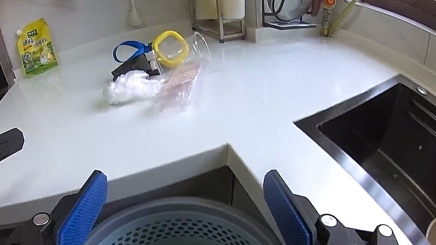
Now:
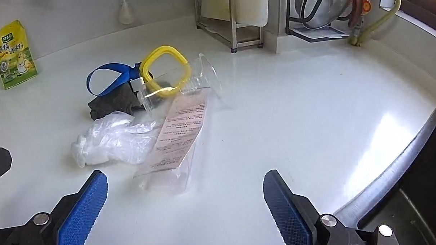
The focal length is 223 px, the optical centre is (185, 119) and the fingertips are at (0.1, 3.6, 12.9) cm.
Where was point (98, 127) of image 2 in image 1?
[124, 76]
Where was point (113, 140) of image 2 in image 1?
[135, 83]
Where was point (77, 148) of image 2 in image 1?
[108, 89]
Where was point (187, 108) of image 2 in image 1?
[186, 69]
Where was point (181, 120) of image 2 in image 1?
[182, 75]
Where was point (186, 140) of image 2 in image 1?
[186, 81]
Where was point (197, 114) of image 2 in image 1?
[194, 71]
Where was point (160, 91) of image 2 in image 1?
[166, 60]
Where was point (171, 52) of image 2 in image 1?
[174, 35]
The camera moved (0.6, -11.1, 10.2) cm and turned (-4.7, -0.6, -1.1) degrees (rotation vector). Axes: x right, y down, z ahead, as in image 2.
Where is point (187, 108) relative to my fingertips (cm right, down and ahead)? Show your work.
Same point in image 1: (186, 69)
Lens distortion: small
With the camera's turn undone = (186, 69) rotated by (4.7, 0.6, 1.1) degrees = (190, 49)
Shift in y = 49 - 108 = -59 px
Pixels from centre = 49 - 119 = -70 px
Depth = (focal length * move down - pixels from centre * move ahead) / shift = (223 * (-11.1) - (-70) * 10.2) / (-59) = (-2475.3 - (-714)) / (-59) = -1761.3 / (-59) = 29.9 cm
Right of the camera = (x - centre x) * depth / focal length = (187 - 185) * 29.9 / 223 = 0.3 cm
Down from the camera = (y - centre y) * depth / focal length = (108 - 119) * 29.9 / 223 = -1.5 cm
Offset = (right, down, depth) - fingertips = (0.3, -1.5, 29.9) - (0.1, 3.6, 12.9) = (0.2, -5.1, 17.0) cm
Between the fingers? no
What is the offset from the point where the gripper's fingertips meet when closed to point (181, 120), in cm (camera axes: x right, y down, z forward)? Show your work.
Same point in image 1: (182, 75)
Lens distortion: small
With the camera's turn undone = (182, 75) rotated by (4.7, 0.6, 1.1) degrees = (185, 56)
Shift in y = 56 - 120 = -64 px
Pixels from centre = 56 - 119 = -63 px
Depth = (focal length * move down - pixels from centre * move ahead) / shift = (223 * (-11.1) - (-63) * 10.2) / (-64) = (-2475.3 - (-642.6)) / (-64) = -1832.7 / (-64) = 28.6 cm
Right of the camera = (x - centre x) * depth / focal length = (181 - 185) * 28.6 / 223 = -0.5 cm
Down from the camera = (y - centre y) * depth / focal length = (120 - 119) * 28.6 / 223 = 0.1 cm
Offset = (right, down, depth) - fingertips = (-0.5, 0.1, 28.6) - (0.1, 3.6, 12.9) = (-0.6, -3.5, 15.7) cm
Between the fingers? no
